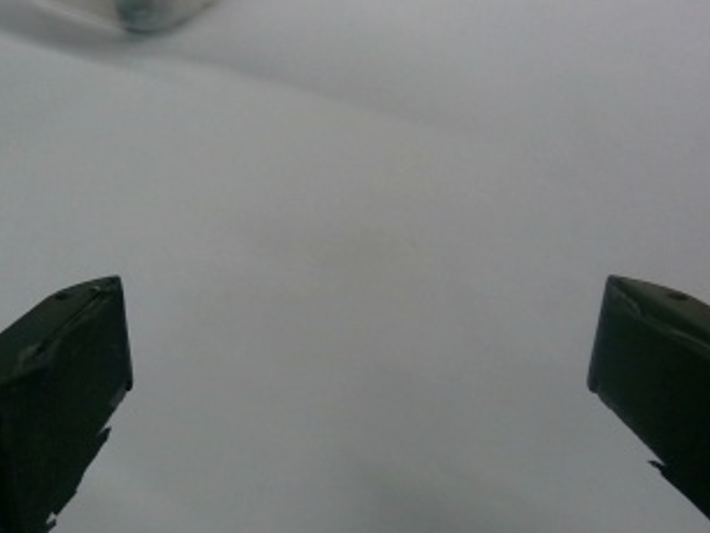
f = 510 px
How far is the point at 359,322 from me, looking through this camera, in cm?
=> It's 18.0 cm away.
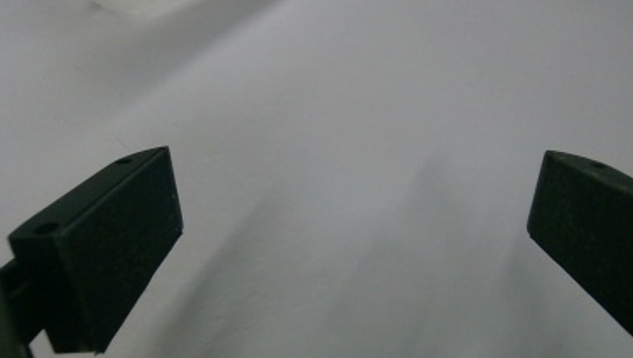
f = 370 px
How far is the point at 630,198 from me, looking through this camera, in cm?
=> It's 6.7 cm away.
